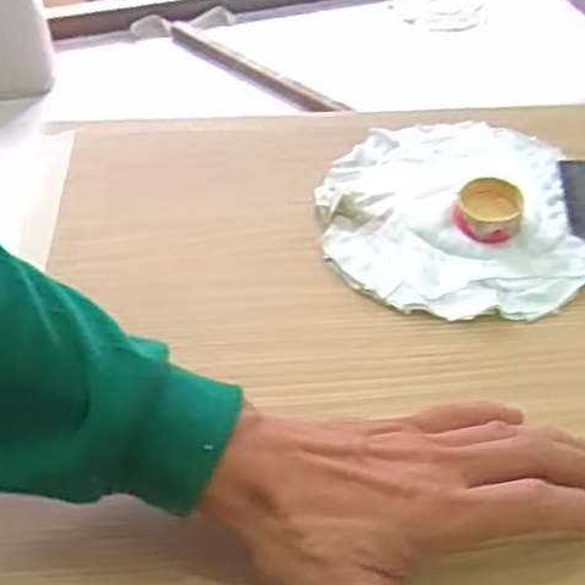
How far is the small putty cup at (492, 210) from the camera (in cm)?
48.8
